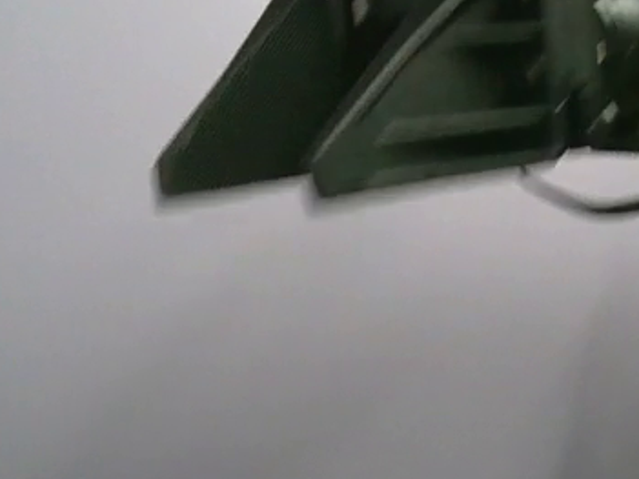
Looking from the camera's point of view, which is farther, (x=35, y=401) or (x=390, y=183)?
(x=35, y=401)

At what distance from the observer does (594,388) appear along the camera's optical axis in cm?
73.5

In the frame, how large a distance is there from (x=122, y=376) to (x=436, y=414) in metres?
0.328

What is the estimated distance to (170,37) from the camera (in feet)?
2.649

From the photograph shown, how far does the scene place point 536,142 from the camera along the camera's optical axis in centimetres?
20.7

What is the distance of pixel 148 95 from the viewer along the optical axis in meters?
0.819

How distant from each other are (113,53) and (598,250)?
51.0 centimetres

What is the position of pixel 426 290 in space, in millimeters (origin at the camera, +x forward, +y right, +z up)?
(768, 107, -50)

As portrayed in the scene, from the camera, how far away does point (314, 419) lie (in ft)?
2.657

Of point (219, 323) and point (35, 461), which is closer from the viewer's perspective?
point (219, 323)

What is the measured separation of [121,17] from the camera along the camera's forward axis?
81.8cm

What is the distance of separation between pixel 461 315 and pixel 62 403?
0.433m

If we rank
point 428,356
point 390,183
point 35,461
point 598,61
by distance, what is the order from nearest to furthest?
1. point 390,183
2. point 598,61
3. point 428,356
4. point 35,461

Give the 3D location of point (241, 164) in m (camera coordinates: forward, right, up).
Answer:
(0.239, -0.022, 0.022)

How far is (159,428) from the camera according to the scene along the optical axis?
0.854m

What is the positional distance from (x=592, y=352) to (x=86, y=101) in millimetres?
558

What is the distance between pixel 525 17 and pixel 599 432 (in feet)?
2.037

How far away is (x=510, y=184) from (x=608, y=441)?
0.269m

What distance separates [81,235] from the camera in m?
0.854

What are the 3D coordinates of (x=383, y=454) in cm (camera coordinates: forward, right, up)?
(79.5, 6.6, -21.7)

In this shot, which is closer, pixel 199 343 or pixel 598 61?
pixel 598 61

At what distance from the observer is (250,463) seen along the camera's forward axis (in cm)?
83.2

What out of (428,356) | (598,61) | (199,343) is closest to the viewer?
(598,61)
